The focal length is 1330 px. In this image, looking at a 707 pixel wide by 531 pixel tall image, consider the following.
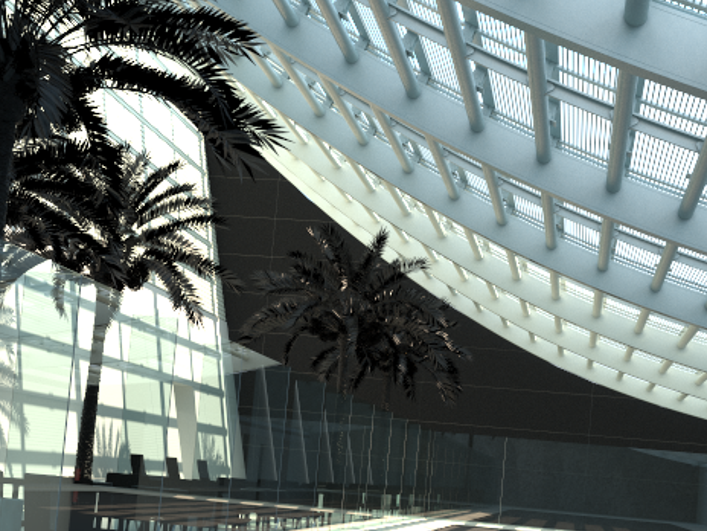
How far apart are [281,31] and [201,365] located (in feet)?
16.9

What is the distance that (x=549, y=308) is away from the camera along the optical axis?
2897cm

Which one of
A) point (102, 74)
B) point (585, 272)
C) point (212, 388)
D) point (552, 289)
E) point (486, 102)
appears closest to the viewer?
point (102, 74)

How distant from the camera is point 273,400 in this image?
18.8 m

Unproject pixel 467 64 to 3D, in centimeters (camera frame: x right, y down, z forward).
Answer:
(124, -217, 1479)

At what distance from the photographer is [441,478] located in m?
40.0

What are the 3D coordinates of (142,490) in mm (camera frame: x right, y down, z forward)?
(-2143, 2283, 13341)

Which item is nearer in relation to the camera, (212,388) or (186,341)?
(186,341)

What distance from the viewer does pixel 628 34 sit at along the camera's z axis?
435 inches

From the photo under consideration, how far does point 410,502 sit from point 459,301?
8.28 metres

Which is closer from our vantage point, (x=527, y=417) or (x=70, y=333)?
(x=70, y=333)

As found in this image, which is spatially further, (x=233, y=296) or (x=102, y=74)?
(x=233, y=296)

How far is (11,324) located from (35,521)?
1.74 metres

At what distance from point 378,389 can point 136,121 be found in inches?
456

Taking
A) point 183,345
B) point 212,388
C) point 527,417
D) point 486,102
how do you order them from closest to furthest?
1. point 183,345
2. point 212,388
3. point 486,102
4. point 527,417

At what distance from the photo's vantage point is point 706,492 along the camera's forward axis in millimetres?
38665

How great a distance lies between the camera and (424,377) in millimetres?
41914

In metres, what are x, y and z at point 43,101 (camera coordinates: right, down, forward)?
(-2.50, -1.30, 10.90)

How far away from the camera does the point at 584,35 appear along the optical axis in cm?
1109

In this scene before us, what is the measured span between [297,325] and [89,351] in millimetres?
31154

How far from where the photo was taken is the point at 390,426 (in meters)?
30.7

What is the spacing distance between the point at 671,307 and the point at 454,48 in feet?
32.5

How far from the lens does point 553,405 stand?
135 ft
